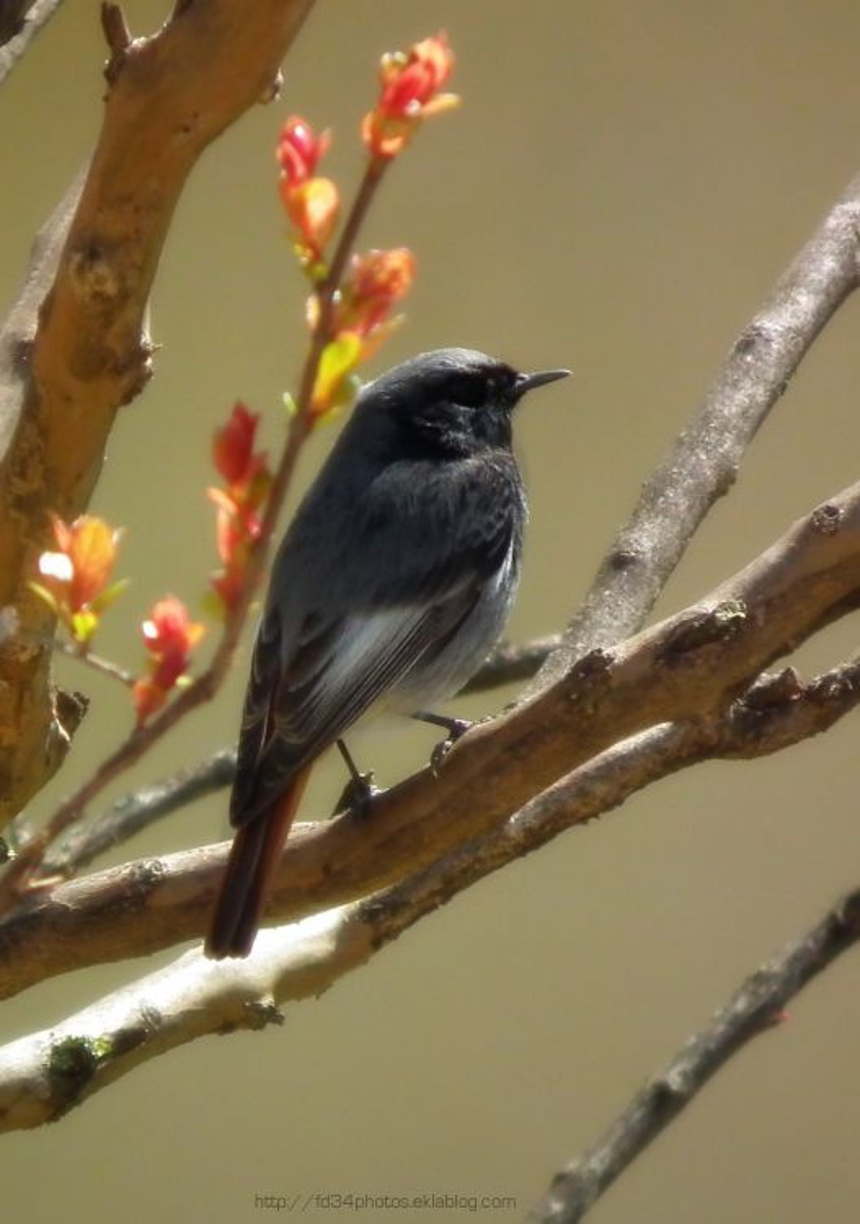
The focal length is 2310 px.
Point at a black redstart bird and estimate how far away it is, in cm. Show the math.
Position in the image: (377, 594)
Opposite edges: (206, 952), (490, 359)
Apparent size = √((490 - 206)² + (952 - 359)²) = 657 px
Physical size ≈ 13.3 cm
Depth = focal length · physical size / apparent size = 2310 · 13.3 / 657 = 46.8 cm
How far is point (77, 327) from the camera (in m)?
0.331
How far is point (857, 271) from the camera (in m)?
0.497
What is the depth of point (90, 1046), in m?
0.391
